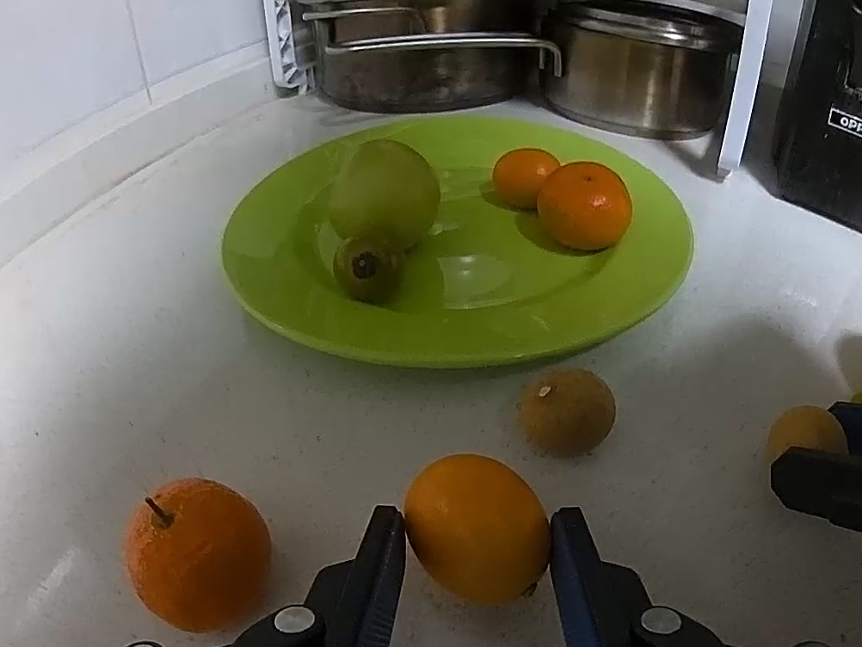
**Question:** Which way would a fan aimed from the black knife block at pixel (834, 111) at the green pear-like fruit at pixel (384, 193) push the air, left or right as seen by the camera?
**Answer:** left

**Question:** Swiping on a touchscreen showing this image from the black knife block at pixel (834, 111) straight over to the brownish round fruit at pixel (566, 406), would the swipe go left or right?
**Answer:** left

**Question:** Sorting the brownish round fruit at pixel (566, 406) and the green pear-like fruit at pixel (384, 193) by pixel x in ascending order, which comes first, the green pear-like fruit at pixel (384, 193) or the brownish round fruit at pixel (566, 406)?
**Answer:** the green pear-like fruit

